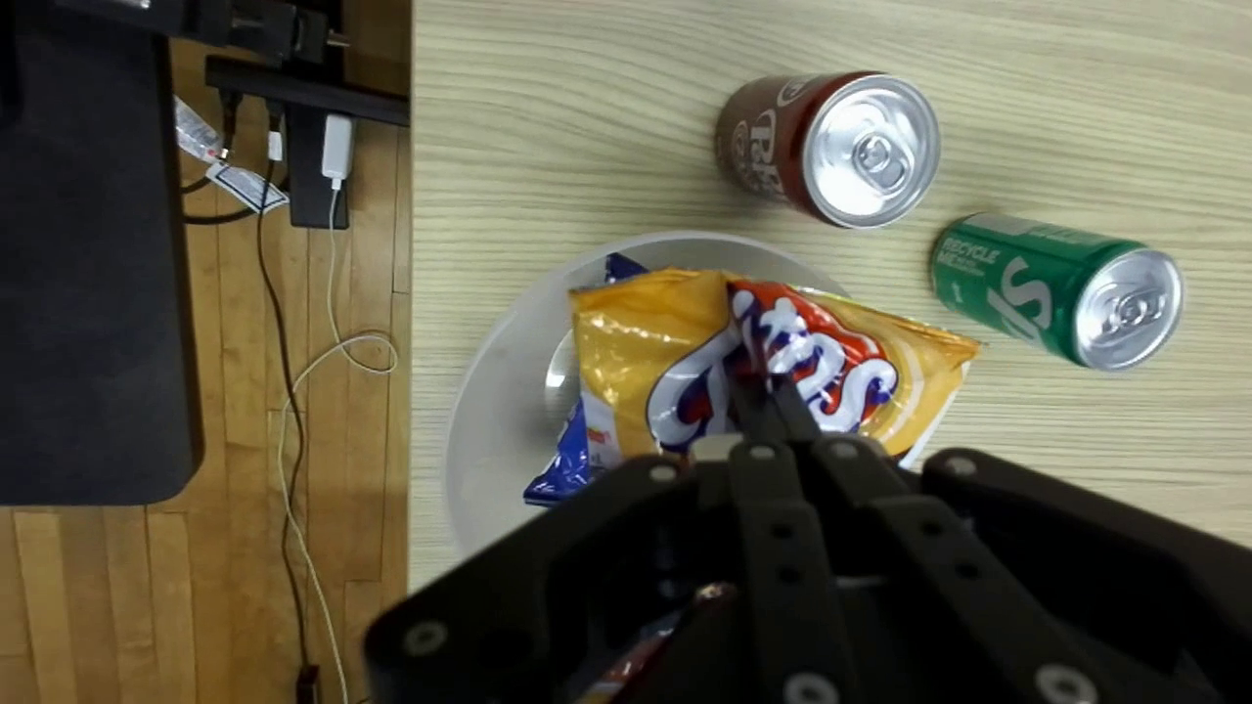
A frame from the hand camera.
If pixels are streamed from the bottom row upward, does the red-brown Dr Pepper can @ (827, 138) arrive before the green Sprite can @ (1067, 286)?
no

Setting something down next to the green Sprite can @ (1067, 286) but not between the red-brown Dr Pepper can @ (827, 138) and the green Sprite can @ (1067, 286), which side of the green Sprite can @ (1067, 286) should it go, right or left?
right

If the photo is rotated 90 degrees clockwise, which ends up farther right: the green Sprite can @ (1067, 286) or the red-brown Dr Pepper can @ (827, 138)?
the red-brown Dr Pepper can

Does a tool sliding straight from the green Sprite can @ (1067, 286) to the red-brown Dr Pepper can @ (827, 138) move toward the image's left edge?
yes

